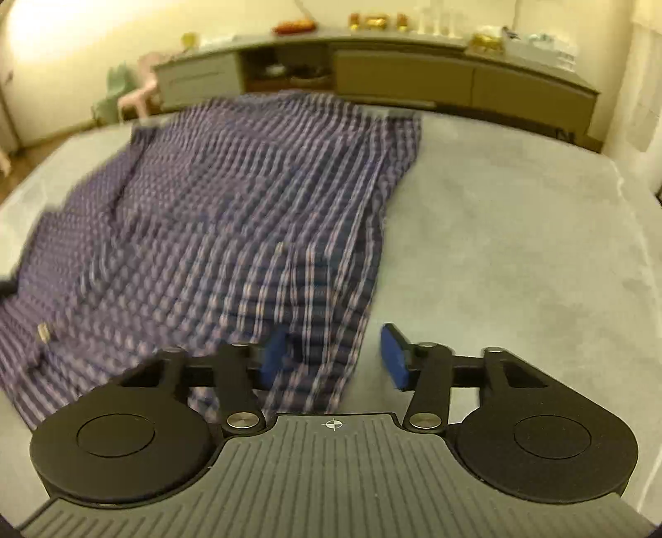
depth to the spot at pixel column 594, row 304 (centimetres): 20.9
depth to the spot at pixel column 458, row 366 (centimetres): 8.8
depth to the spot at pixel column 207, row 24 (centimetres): 124.1
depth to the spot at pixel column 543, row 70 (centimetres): 85.9
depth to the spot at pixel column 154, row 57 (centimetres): 142.0
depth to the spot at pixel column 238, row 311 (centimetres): 21.8
